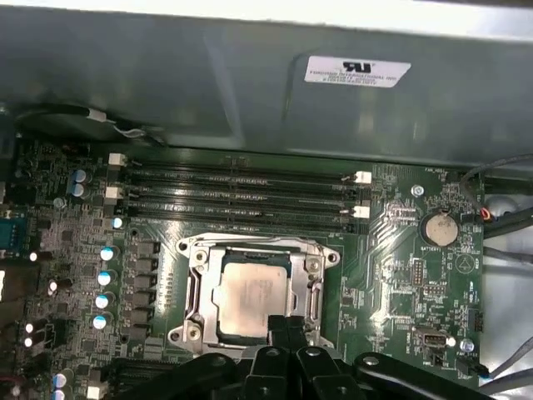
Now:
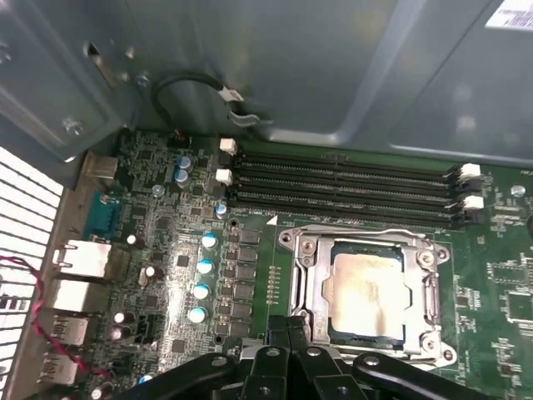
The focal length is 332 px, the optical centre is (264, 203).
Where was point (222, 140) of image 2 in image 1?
[111, 155]
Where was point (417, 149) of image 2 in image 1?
[316, 152]
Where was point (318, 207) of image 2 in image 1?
[215, 215]
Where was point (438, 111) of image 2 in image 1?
[314, 130]
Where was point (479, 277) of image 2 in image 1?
[366, 278]
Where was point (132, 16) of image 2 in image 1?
out of view
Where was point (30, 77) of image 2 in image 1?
out of view
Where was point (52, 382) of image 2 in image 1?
out of view
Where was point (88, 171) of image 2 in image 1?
out of view
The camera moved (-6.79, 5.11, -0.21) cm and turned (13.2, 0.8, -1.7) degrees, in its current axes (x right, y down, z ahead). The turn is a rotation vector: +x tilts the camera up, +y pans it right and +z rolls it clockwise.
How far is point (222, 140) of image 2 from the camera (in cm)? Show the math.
Same point in image 1: (111, 155)
Lens distortion: small
With the camera's turn undone = (111, 155) rotated by (-13.2, -0.8, 1.7) degrees = (107, 227)
Disparity in x = 107 - 222 = -115 px
Pixels from centre = 107 - 264 = -157 px
Depth = (focal length × move right - pixels from centre × move ahead) / disparity = (332 × (-6.79) - (-157) × (-0.21)) / (-115) = (-2254.28 - 32.97) / (-115) = -2287.25 / (-115) = 19.9 cm
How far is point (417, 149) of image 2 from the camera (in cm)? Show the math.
Same point in image 1: (316, 152)
Lens distortion: small
With the camera's turn undone = (316, 152) rotated by (-13.2, -0.8, 1.7) degrees = (311, 230)
Disparity in x = 311 - 417 = -106 px
Pixels from centre = 311 - 264 = 47 px
Depth = (focal length × move right - pixels from centre × move ahead) / disparity = (332 × (-6.79) - 47 × (-0.21)) / (-106) = (-2254.28 - (-9.87)) / (-106) = -2244.41 / (-106) = 21.2 cm
